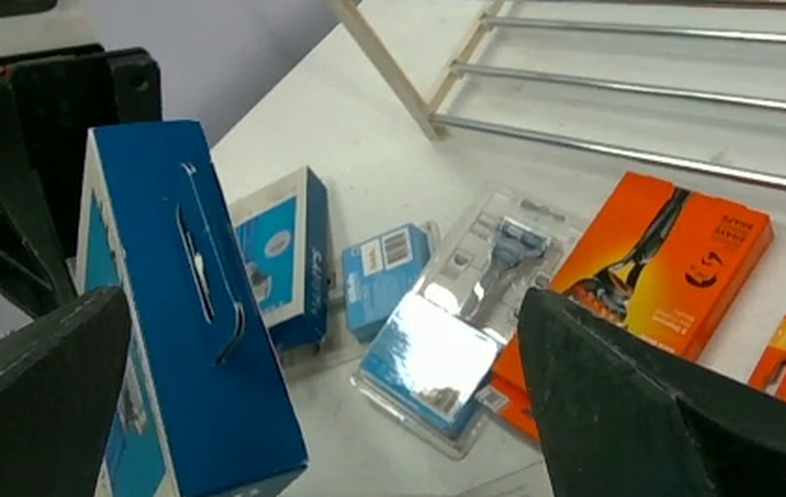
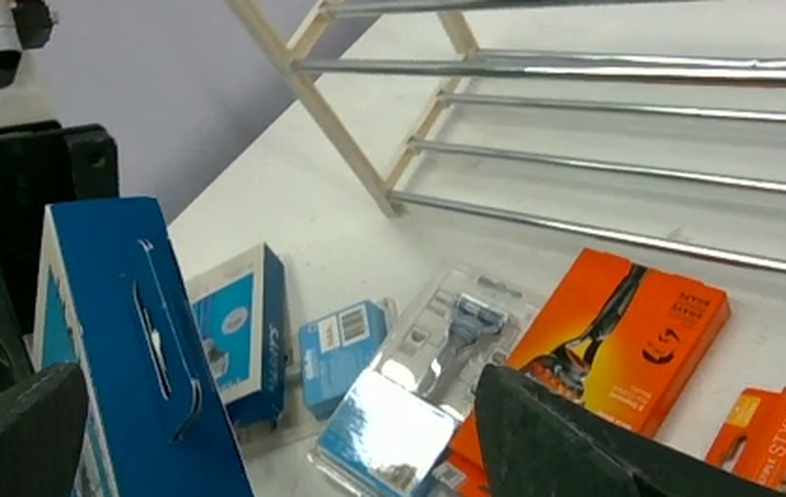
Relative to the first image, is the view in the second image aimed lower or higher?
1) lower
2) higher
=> 2
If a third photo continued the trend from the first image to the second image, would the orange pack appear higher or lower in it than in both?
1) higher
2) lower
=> 2
